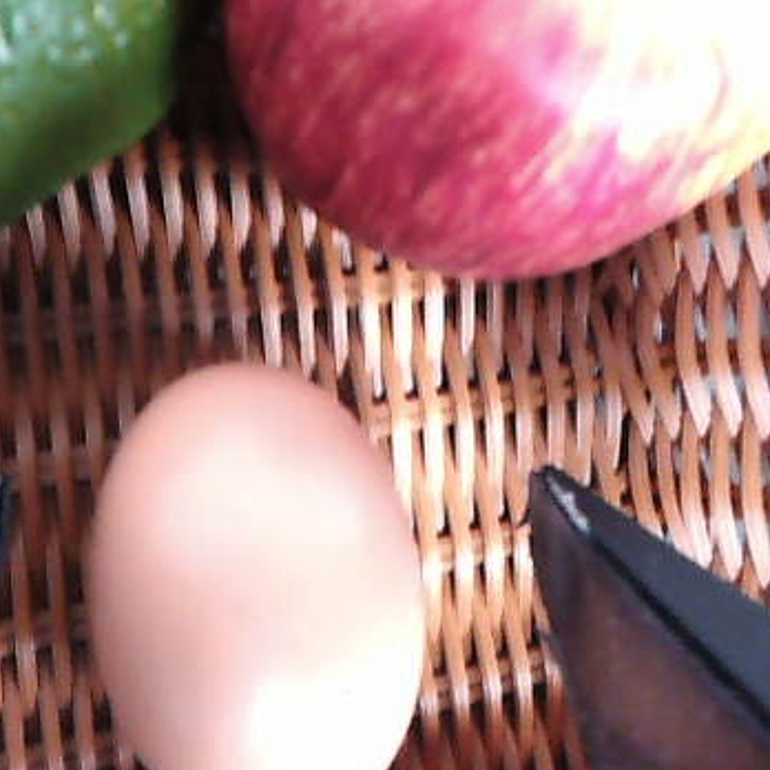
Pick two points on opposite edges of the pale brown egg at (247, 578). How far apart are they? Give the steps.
Real size ≈ 4.3 cm
Opposite edges: (89, 578), (419, 578)
Size in pixels = 419 - 89 = 330 px
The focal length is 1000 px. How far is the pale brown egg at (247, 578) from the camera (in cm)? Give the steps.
Depth = focal length × real size / size in pixels = 1000 × 4.3 / 330 = 13.0 cm
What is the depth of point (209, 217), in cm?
15.8
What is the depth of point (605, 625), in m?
0.100
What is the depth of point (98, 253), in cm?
15.6
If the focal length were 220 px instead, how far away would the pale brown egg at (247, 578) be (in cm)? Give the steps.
Depth = focal length × real size / size in pixels = 220 × 4.3 / 330 = 2.9 cm
